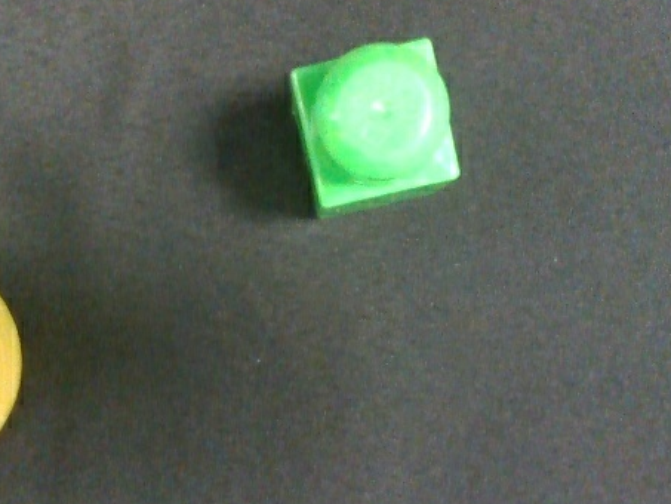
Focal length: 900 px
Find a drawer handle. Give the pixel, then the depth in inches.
No drawer handle in view, so I can't say.

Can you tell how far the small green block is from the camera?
Somewhere near 6.8in.

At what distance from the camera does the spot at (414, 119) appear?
Estimated at 6.8in.

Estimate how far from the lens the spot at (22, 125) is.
I'd estimate 9.0in.

